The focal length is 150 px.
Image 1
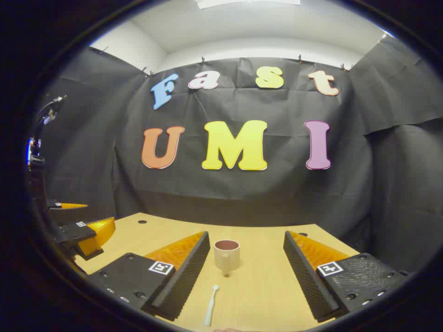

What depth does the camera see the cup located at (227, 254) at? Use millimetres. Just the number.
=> 330
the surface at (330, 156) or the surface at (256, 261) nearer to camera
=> surface at (256, 261)
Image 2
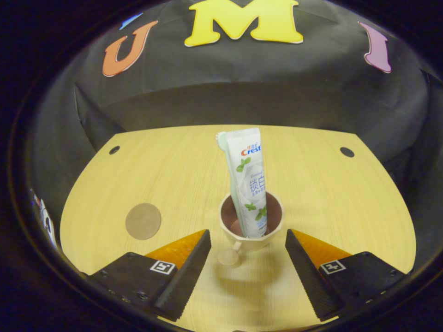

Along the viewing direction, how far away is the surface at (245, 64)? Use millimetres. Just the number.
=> 329
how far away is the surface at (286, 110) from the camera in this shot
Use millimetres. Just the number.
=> 412
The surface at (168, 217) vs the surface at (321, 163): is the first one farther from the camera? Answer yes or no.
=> No
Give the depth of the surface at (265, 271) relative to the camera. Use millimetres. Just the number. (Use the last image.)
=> 167
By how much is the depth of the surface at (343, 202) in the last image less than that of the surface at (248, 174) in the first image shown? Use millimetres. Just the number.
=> 545
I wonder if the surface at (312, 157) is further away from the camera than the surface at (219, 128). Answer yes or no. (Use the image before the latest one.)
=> No
